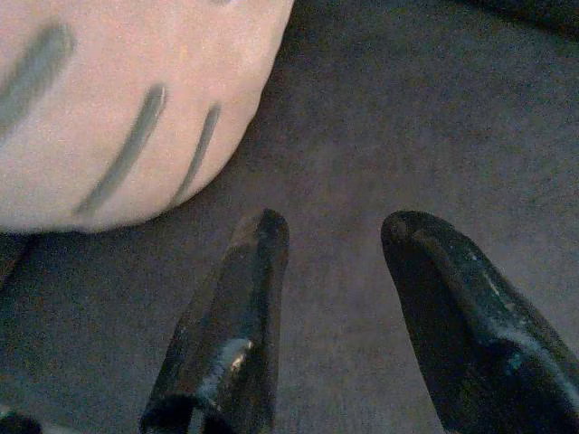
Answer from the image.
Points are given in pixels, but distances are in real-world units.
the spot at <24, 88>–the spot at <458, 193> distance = 10.5 inches
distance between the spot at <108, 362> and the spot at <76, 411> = 1.4 inches
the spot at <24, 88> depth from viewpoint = 4.8 inches
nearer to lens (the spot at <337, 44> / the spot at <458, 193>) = The spot at <458, 193>
